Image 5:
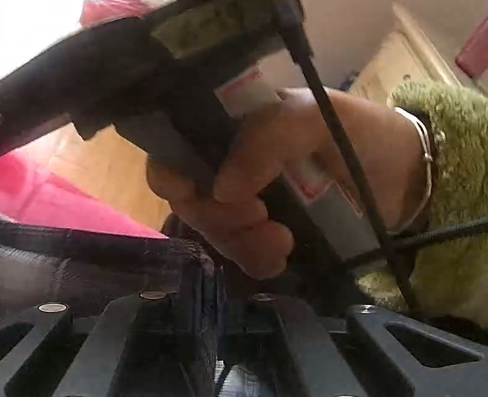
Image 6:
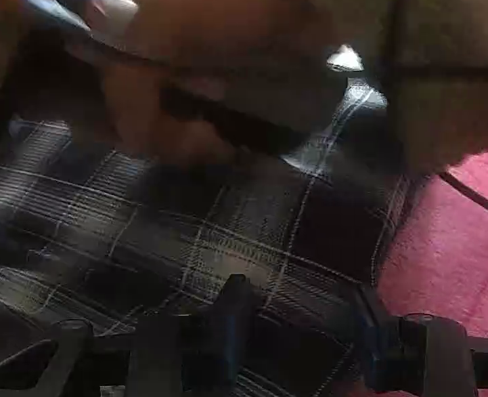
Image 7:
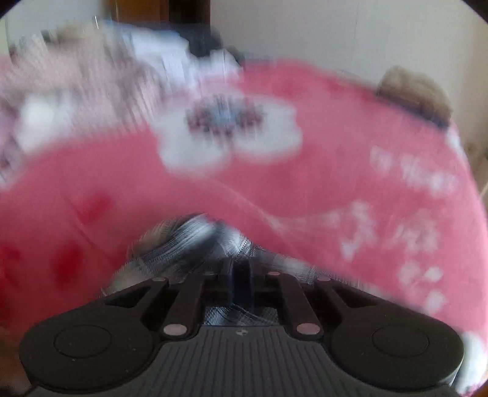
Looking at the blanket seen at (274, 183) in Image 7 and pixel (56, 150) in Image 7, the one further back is pixel (56, 150) in Image 7.
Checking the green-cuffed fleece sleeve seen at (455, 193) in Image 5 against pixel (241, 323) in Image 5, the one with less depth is pixel (241, 323) in Image 5.
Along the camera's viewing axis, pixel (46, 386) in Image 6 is 0.076 m out.
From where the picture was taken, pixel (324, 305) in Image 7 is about 0.074 m away.
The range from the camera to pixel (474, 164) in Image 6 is 0.251 m.
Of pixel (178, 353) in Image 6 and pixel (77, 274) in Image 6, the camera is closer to pixel (178, 353) in Image 6.
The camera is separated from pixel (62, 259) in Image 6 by 0.201 m.
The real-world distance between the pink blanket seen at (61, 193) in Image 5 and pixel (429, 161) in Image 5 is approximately 0.264 m.
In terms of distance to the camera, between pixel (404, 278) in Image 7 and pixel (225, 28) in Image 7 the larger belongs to pixel (225, 28) in Image 7.
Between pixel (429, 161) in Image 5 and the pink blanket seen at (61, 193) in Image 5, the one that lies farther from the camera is the pink blanket seen at (61, 193) in Image 5.
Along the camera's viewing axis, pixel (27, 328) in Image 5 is 0.091 m out.
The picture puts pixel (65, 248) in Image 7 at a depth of 0.182 m.
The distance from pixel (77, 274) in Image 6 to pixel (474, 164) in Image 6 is 0.204 m.
